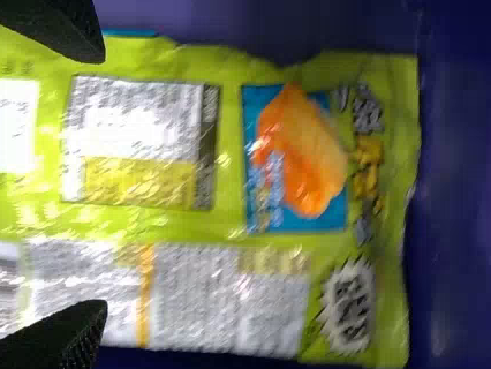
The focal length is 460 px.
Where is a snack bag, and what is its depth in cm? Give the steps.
Pixel: (226, 200)
Edges: (165, 349), (176, 42)
Apparent size = sqrt((176 - 165)^2 + (349 - 42)^2) = 307 px
True size: about 14.6 cm
Depth = focal length * true size / apparent size = 460 * 14.6 / 307 = 21.9 cm
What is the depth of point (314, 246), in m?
0.22
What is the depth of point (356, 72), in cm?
23.5
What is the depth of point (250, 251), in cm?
21.1
